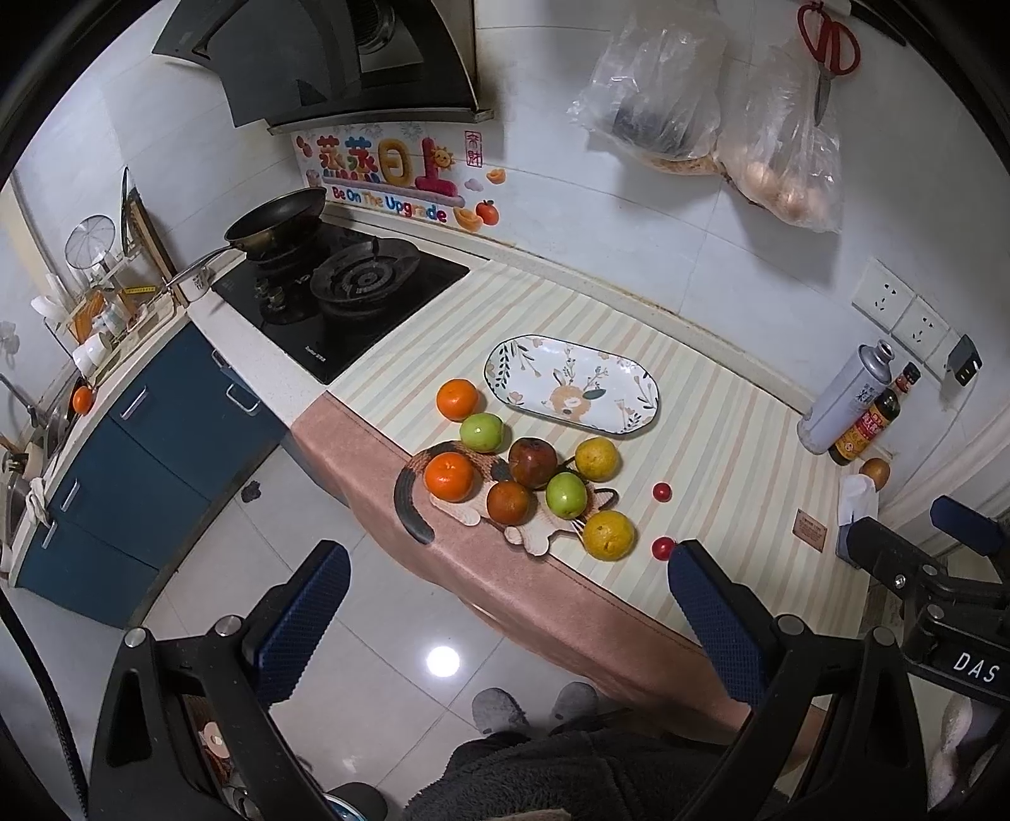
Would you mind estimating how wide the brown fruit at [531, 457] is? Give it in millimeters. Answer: Around 63 mm, I'd say.
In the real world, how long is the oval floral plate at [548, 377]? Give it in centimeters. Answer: That's around 28.3 cm.
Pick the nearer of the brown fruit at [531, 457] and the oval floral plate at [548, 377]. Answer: The brown fruit is in front.
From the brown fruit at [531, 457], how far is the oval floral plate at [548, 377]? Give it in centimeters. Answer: Just about 18.9 cm.
